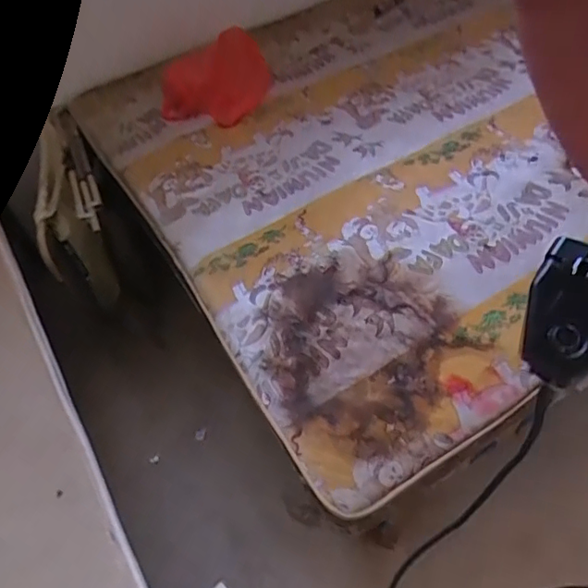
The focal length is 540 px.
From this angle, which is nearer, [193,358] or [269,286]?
[269,286]

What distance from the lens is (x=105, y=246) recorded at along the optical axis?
4.733 ft

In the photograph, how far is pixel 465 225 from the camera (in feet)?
3.663

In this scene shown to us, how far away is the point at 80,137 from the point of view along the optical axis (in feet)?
4.591

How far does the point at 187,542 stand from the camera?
127.2cm

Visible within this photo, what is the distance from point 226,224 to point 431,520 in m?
0.805

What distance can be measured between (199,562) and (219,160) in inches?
37.21

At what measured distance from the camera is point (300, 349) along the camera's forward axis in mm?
979

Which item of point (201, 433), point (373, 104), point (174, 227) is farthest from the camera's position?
point (201, 433)

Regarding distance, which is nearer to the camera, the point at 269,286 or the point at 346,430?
the point at 346,430

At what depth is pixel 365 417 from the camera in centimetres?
89.2

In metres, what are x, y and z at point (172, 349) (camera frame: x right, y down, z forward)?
(-0.349, 0.158, 1.549)

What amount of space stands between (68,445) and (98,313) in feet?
2.105

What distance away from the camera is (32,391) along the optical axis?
1050 millimetres

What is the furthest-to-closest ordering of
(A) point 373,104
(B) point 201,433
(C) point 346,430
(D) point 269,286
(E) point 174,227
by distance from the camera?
(B) point 201,433, (A) point 373,104, (E) point 174,227, (D) point 269,286, (C) point 346,430

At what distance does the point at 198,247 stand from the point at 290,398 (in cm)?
42.0

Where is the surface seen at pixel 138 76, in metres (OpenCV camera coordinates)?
(-0.411, -0.574, 1.424)

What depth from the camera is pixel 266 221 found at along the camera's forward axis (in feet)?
3.901

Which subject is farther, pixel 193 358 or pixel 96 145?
pixel 193 358

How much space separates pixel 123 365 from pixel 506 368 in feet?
3.437

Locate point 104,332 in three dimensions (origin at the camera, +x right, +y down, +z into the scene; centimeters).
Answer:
(-54.4, 11.0, 154.6)

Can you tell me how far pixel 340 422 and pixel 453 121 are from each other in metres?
0.812

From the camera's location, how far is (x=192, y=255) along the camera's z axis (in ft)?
3.829
